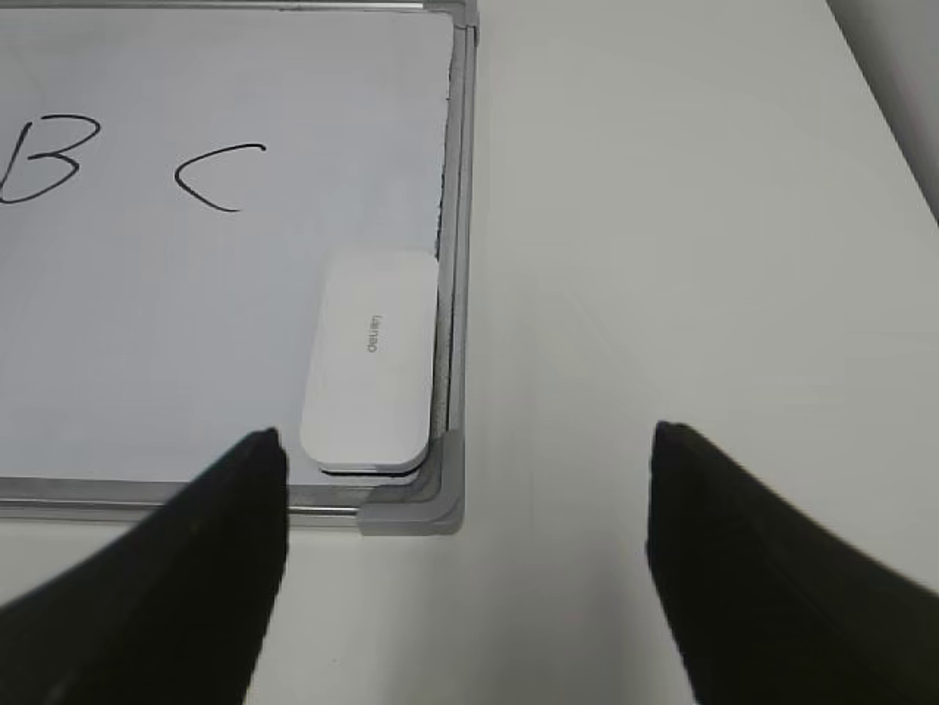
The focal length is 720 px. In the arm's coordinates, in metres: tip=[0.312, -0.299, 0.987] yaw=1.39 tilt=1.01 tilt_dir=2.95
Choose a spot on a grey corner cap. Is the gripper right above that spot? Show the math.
Grey corner cap: at (432, 510)
Going straight down, the gripper lands at: (448, 670)
Offset right in the image ≈ -0.008 m
Offset up in the image ≈ 0.065 m
Image right, in the arm's axes = (cos(yaw), sin(yaw)) = (cos(1.39), sin(1.39)) = (0.180, 0.984)
Image up, in the arm's axes = (-sin(yaw), cos(yaw)) = (-0.984, 0.180)
Move = offset right × image right + offset up × image up = -0.008 × (0.180, 0.984) + 0.065 × (-0.984, 0.180) = (-0.065, 0.004) m
Target = tip + move = (0.312, -0.299) + (-0.065, 0.004) = (0.247, -0.295) m
Length of the move = √((-0.065)² + 0.004²) = 0.065 m
Lined up (within 0.02 m)? 0.065 ≥ 0.02, so no
